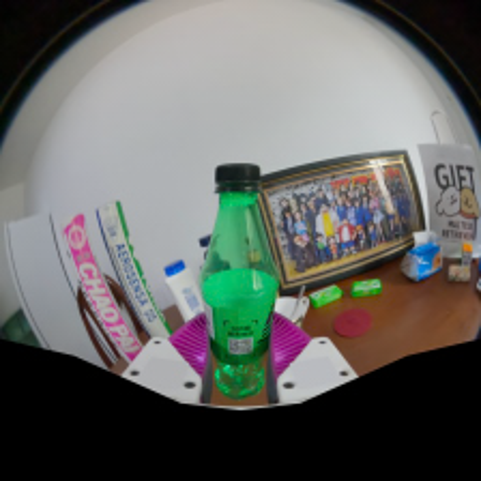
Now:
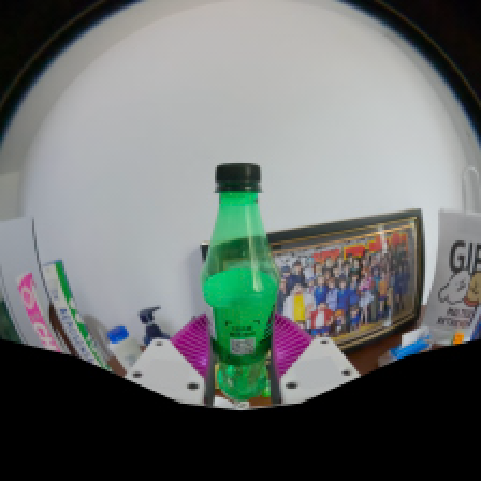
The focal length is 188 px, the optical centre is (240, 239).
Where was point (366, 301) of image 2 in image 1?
[378, 218]
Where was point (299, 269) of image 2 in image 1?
[322, 193]
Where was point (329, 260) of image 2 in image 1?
[343, 186]
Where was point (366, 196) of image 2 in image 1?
[361, 143]
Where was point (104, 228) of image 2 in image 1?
[145, 190]
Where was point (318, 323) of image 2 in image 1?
[345, 237]
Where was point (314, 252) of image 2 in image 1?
[331, 181]
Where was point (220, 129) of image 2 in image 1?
[244, 101]
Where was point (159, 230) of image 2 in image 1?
[203, 180]
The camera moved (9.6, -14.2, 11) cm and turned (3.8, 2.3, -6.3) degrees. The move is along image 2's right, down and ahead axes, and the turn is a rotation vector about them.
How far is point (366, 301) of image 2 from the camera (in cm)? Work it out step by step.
In image 1: (378, 218)
Lens distortion: too large to triangulate
Depth ≈ 37.5 cm
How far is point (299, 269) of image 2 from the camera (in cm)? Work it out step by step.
In image 1: (322, 193)
Lens distortion: too large to triangulate
Depth ≈ 40.8 cm
